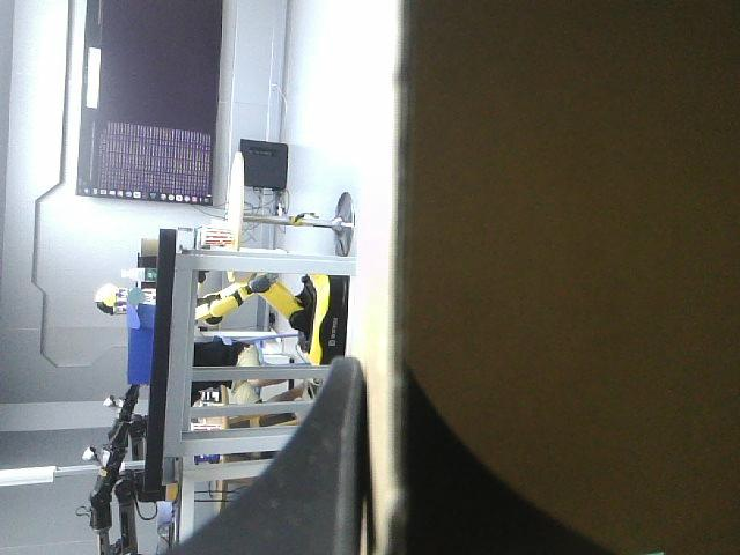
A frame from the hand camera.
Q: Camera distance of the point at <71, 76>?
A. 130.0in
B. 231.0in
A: B
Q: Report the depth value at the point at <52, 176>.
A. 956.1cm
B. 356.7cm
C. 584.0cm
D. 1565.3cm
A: C
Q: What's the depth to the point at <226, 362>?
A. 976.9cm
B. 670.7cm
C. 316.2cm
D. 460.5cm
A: D
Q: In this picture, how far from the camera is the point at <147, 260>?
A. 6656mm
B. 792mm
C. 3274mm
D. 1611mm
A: C
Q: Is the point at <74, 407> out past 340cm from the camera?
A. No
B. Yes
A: B
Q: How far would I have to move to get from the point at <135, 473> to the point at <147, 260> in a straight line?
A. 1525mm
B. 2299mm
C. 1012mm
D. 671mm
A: A
